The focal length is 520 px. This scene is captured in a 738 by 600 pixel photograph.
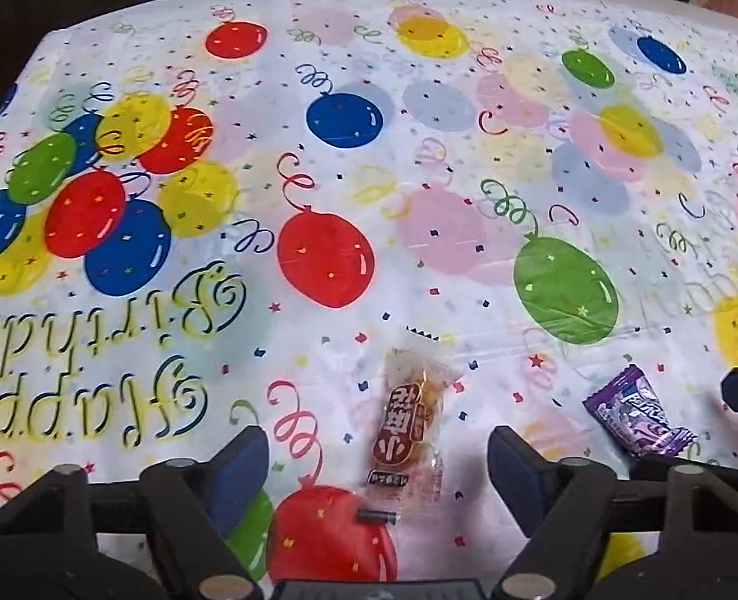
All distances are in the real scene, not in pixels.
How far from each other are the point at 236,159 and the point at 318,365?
0.116m

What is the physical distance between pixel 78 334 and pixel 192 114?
13.7cm

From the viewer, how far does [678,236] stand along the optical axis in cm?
23.3

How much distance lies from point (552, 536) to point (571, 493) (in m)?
0.020

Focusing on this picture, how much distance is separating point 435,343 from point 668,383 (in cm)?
10.2

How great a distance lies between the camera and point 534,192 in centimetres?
23.9

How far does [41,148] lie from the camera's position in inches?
9.58

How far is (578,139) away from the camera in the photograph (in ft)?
0.865

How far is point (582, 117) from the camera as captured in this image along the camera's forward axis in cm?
27.6

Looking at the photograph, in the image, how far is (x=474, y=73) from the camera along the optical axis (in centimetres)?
29.0

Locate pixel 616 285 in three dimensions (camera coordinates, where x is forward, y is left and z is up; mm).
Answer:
(213, -111, 7)

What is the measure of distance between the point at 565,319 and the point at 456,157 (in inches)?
3.88

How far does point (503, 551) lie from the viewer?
0.155m

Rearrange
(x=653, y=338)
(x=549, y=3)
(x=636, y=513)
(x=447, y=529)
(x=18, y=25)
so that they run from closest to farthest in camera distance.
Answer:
(x=636, y=513), (x=447, y=529), (x=653, y=338), (x=549, y=3), (x=18, y=25)

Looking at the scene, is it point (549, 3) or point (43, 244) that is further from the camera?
point (549, 3)

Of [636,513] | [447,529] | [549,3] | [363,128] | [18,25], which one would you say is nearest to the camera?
[636,513]

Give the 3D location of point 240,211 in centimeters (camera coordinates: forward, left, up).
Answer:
(22.2, 5.7, 3.9)

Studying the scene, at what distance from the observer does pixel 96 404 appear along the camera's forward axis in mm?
173

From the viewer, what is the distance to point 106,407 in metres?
0.173

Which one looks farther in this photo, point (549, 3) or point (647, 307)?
point (549, 3)

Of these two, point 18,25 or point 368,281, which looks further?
point 18,25

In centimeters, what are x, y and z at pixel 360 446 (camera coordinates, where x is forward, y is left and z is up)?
(17.2, 0.3, -5.0)
